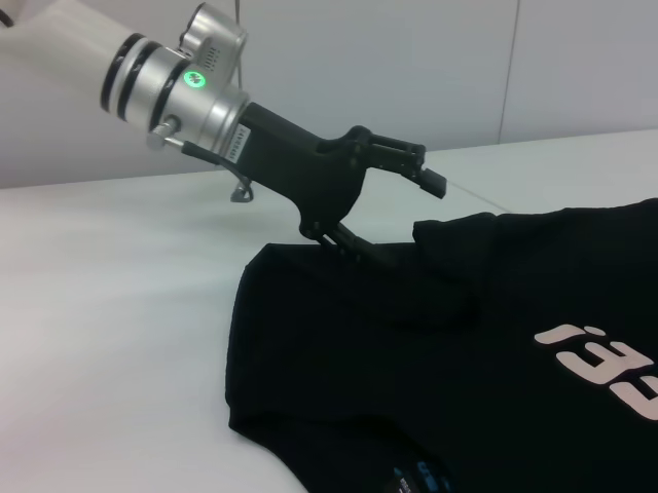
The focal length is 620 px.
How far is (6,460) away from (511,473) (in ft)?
0.775

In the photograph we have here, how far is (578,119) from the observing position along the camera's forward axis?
963 mm

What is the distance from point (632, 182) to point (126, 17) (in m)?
0.597

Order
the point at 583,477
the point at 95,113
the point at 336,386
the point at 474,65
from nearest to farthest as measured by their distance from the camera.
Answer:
the point at 583,477 < the point at 336,386 < the point at 95,113 < the point at 474,65

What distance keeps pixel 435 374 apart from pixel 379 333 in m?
0.053

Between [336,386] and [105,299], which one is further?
[105,299]

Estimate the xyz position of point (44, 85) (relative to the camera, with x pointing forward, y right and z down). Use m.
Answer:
(0.663, -0.307, -0.172)

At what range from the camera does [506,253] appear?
0.516 meters

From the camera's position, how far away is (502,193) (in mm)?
687

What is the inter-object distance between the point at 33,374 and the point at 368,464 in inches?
7.84

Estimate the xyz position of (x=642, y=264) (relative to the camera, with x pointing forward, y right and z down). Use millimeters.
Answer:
(511, 249, 13)

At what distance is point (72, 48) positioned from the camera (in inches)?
15.89

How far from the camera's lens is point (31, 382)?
13.77 inches

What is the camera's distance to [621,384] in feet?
1.186

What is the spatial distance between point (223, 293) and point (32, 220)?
0.232 metres

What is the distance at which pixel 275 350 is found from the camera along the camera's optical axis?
38.0 centimetres

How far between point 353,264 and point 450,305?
8.8 centimetres

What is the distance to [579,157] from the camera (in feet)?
2.740

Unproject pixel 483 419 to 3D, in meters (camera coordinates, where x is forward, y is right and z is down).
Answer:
(0.330, 0.078, 0.090)

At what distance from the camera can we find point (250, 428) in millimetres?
318

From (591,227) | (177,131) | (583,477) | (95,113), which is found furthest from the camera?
(95,113)

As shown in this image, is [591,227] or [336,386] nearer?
[336,386]

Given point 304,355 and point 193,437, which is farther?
point 304,355
